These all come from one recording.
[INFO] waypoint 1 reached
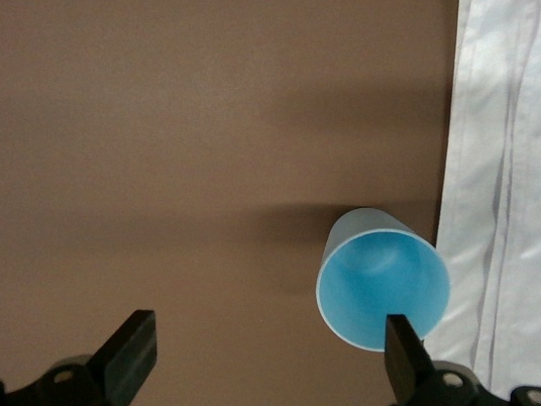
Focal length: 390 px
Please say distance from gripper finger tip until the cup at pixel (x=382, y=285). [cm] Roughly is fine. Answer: about 15 centimeters
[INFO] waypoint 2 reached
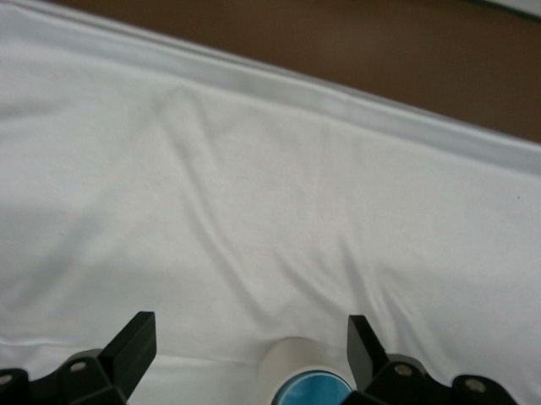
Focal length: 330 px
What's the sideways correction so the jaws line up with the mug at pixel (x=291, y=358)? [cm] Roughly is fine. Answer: right by 3 centimeters
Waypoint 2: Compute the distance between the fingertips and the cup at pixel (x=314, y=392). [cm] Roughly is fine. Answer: about 18 centimeters
